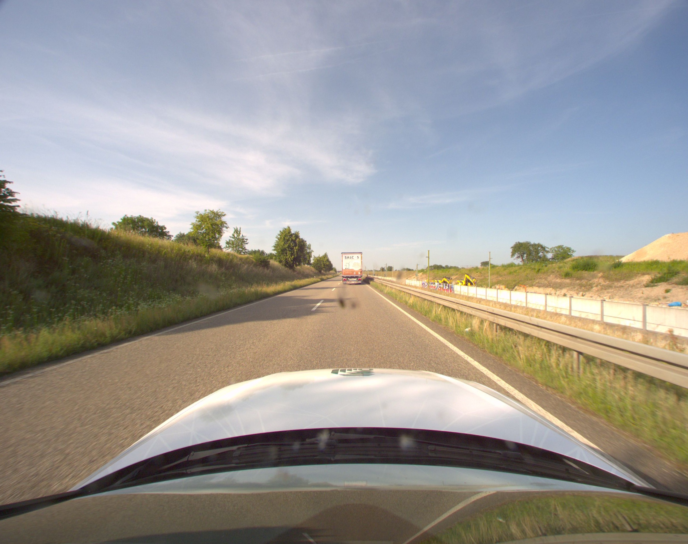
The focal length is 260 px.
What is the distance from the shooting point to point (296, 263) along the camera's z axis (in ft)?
159

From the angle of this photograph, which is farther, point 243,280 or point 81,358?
point 243,280

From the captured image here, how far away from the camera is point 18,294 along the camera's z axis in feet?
24.4

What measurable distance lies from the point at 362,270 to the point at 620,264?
5230 cm

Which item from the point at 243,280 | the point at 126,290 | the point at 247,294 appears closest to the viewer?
the point at 126,290

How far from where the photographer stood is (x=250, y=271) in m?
27.6

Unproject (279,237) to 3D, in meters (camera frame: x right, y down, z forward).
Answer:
(-13.38, -6.22, 49.45)

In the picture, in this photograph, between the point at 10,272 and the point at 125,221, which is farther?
the point at 125,221

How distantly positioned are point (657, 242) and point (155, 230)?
385 ft

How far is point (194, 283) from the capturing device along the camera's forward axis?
1599 centimetres

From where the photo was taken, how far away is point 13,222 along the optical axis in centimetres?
837

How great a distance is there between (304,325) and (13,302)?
27.1 feet

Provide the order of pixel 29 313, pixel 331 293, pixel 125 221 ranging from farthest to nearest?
pixel 125 221 > pixel 331 293 > pixel 29 313

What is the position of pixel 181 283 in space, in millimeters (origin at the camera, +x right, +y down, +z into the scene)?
(-9801, 750, 15127)

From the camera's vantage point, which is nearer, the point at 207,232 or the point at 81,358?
the point at 81,358

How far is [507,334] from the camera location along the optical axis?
5.34m

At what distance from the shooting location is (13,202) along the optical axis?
8.82 metres

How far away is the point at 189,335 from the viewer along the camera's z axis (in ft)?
22.3

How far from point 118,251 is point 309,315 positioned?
38.4 ft

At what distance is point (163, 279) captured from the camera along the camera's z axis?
43.0ft

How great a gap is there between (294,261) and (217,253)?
24.7 meters

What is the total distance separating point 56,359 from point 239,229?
2921 inches

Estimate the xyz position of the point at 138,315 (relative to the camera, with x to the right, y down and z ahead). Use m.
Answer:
(-6.21, 1.32, 7.62)
